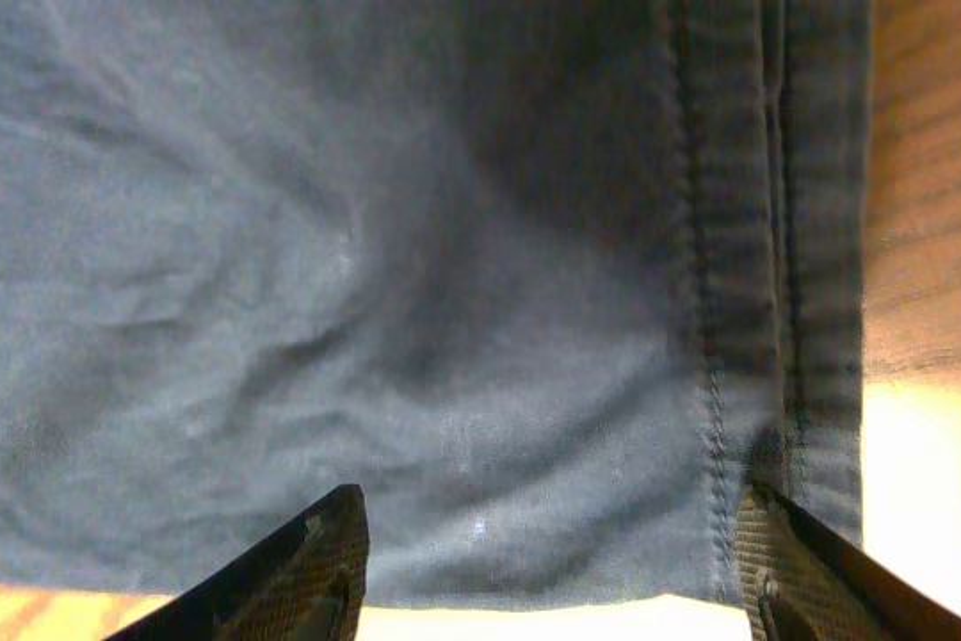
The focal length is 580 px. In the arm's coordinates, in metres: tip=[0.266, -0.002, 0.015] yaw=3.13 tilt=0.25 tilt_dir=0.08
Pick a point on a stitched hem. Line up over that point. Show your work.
Stitched hem: pixel (767, 267)
Spot straight below the gripper: (580, 433)
Gap right in the picture ≈ 0.031 m
Gap up in the picture ≈ 0.039 m
Picture right, in the arm's axes = (cos(yaw), sin(yaw)) = (cos(3.13), sin(3.13)) = (-1.000, 0.012)
Picture up, in the arm's axes = (-sin(yaw), cos(yaw)) = (-0.012, -1.000)
Move = gap right * picture right + gap up * picture up = 0.031 * (-1.000, 0.012) + 0.039 * (-0.012, -1.000) = (-0.031, -0.039) m
Target = tip + move = (0.266, -0.002) + (-0.031, -0.039) = (0.235, -0.041) m
Length of the move = sqrt((-0.031)^2 + (-0.039)^2) = 0.050 m
Already lined up (within 0.02 m)? 0.050 >= 0.02, so no
